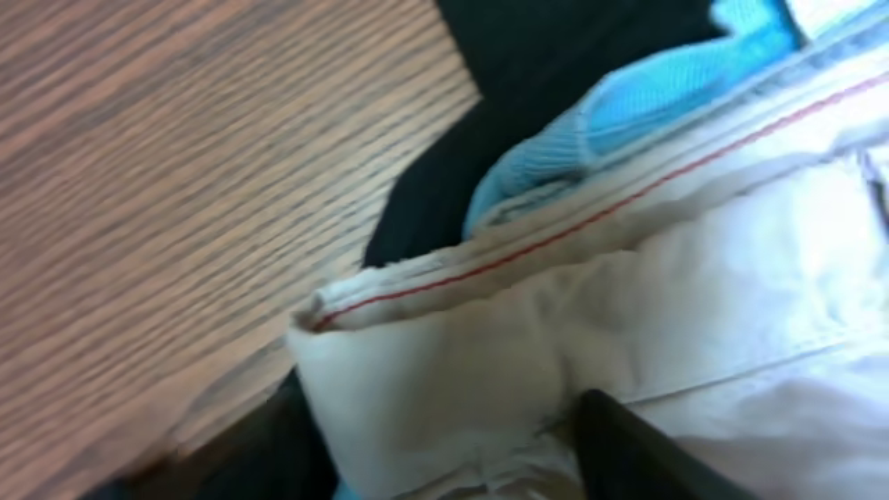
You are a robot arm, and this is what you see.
Euclidean distance to the black garment near (542,46) from fingertips (centimetres) = 10.1
horizontal and vertical TCP correction for the fabric near (681,78) (centimetres; positive means right and down) = [+5.6, -6.4]
end effector to the fabric near (681,78) axial (centimetres) = 4.1
